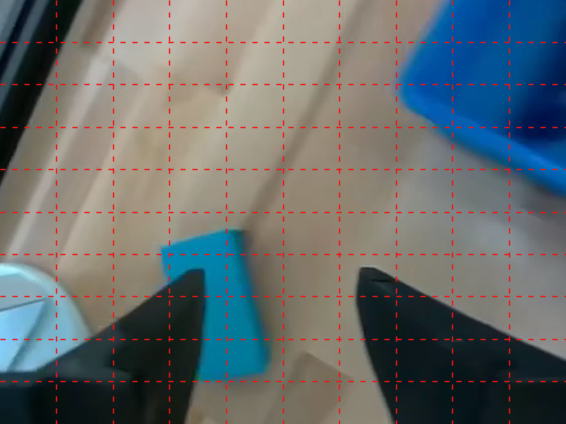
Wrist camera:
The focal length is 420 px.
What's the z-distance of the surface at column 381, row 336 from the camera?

That's 9.2 centimeters.

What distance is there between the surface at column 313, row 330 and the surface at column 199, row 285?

approx 10.2 centimeters

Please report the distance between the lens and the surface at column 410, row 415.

Roughly 8.2 centimeters from the viewpoint.

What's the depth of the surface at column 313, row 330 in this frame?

The depth is 18.4 centimeters.

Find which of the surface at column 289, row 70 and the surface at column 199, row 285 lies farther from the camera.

My answer is the surface at column 289, row 70.

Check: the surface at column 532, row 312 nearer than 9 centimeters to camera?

No.

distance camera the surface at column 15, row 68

That's 19.7 centimeters.

